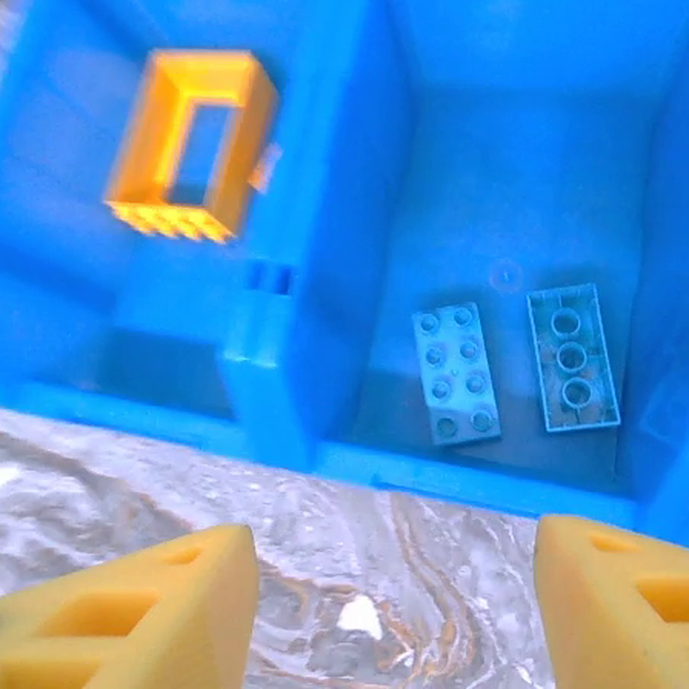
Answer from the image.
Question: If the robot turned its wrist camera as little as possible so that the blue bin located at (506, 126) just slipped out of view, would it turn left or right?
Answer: left

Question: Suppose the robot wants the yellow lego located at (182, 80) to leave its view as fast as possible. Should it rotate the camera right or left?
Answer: right

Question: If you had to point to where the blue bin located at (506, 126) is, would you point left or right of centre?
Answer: right

